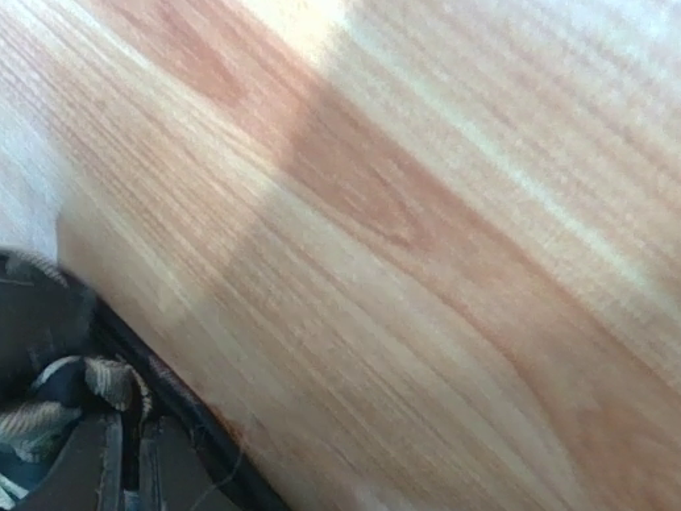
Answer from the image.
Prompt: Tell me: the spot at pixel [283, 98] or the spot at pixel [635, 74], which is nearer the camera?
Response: the spot at pixel [635, 74]

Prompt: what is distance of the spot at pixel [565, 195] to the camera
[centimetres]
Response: ~8.3 cm

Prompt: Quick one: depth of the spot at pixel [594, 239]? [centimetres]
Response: ~8.3 cm

